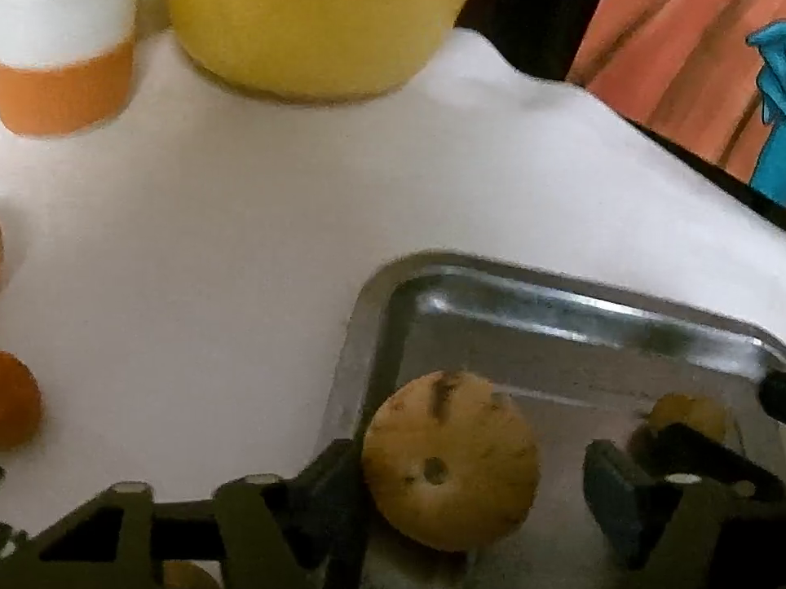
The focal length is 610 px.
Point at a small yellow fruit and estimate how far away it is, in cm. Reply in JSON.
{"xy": [451, 459], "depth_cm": 15.3}
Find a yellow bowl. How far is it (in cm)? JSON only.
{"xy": [328, 28], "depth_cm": 26.2}
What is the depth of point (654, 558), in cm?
7.4
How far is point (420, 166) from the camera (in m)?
0.31
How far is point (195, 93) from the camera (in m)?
0.29
